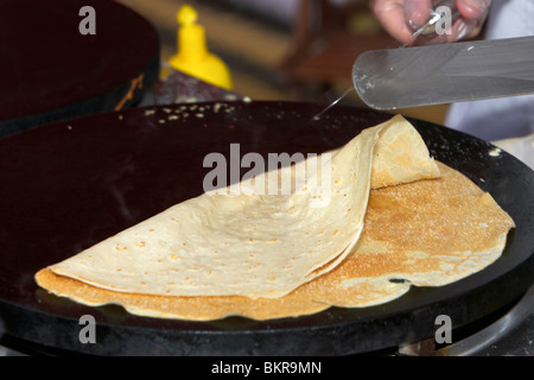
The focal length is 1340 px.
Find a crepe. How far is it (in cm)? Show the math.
Position in the image: (299, 241)
Edge pixels: (39, 284), (495, 206)
Size in pixels = √((495 - 39)² + (284 - 206)²) = 463 px
Actual size ≈ 35.4 cm
Distance = focal length · actual size / size in pixels = 1340 · 35.4 / 463 = 102.5 cm
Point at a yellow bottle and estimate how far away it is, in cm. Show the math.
Position in the image: (197, 52)
Edge pixels: (177, 13), (228, 89)
Size in pixels = √((228 - 177)² + (89 - 13)²) = 92 px
Actual size ≈ 10.1 cm
Distance = focal length · actual size / size in pixels = 1340 · 10.1 / 92 = 147.1 cm
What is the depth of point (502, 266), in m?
0.97
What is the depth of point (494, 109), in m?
1.48
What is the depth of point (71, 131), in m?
1.18
